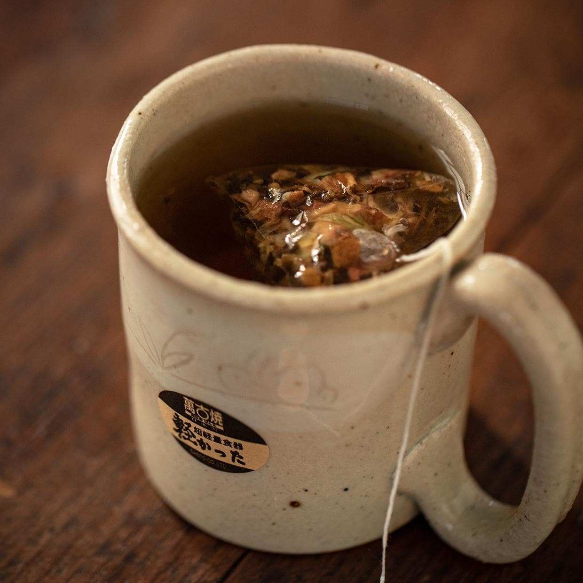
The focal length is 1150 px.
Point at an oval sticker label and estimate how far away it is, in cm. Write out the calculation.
Location: (211, 434)
Edges: (158, 401), (263, 465)
Span in the image = √((263 − 158)² + (465 − 401)²) = 123 px
Real span ≈ 2.7 cm
Depth = focal length × real span / span in the image = 1150 × 2.7 / 123 = 25.2 cm
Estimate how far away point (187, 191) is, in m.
0.291
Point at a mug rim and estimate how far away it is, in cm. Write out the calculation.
Location: (284, 295)
Edges: (109, 201), (493, 196)
Span in the image = √((493 − 109)² + (201 − 196)²) = 384 px
Real span ≈ 7.8 cm
Depth = focal length × real span / span in the image = 1150 × 7.8 / 384 = 23.4 cm
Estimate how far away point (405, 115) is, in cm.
27.4
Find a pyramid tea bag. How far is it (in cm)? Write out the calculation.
Location: (335, 218)
Edges: (232, 222), (459, 213)
Span in the image = √((459 − 232)² + (222 − 213)²) = 227 px
Real span ≈ 5.3 cm
Depth = focal length × real span / span in the image = 1150 × 5.3 / 227 = 26.9 cm
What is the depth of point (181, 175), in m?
0.290
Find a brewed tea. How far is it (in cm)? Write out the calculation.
Location: (263, 146)
Edges: (140, 209), (398, 123)
Span in the image = √((398 − 140)² + (209 − 123)²) = 272 px
Real span ≈ 6.9 cm
Depth = focal length × real span / span in the image = 1150 × 6.9 / 272 = 29.2 cm
